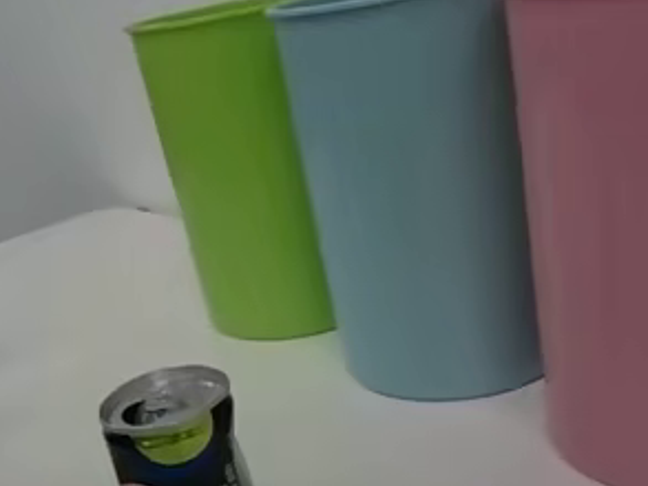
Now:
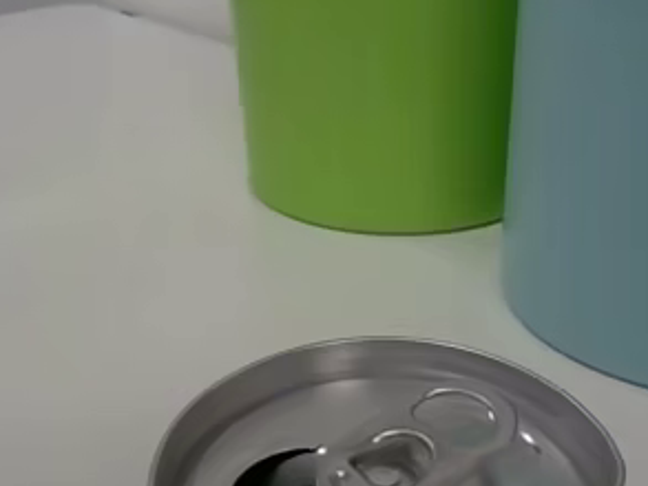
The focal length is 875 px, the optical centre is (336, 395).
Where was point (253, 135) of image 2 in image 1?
[204, 291]
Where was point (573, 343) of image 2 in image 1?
[369, 383]
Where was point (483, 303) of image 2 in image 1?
[332, 370]
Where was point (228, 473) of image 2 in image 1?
[123, 407]
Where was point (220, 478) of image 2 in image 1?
[121, 408]
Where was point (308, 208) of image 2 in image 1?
[239, 329]
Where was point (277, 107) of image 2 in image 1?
[212, 273]
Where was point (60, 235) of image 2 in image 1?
[95, 364]
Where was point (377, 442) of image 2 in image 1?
[166, 394]
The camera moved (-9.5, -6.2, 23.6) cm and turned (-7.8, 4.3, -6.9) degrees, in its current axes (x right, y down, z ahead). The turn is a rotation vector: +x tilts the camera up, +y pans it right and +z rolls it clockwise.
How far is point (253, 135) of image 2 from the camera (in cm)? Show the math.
Same point in image 1: (204, 291)
Lens distortion: small
Corrected for the turn = (204, 291) rotated by (7.8, -4.3, 6.9) degrees = (153, 145)
Disparity in x = 153 - 253 = -100 px
Pixels from centre = 153 - 336 = -183 px
Depth = (focal length × move right - pixels from centre × move ahead) / disparity = (875 × (-9.5) - (-183) × 23.6) / (-100) = (-8312.5 - (-4318.8)) / (-100) = -3993.7 / (-100) = 39.9 cm
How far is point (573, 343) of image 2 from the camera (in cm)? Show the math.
Same point in image 1: (369, 383)
Lens distortion: small
Corrected for the turn = (369, 383) rotated by (7.8, -4.3, 6.9) degrees = (312, 263)
Disparity in x = 312 - 573 = -261 px
Pixels from centre = 312 - 336 = -24 px
Depth = (focal length × move right - pixels from centre × move ahead) / disparity = (875 × (-9.5) - (-24) × 23.6) / (-261) = (-8312.5 - (-566.4)) / (-261) = -7746.1 / (-261) = 29.7 cm
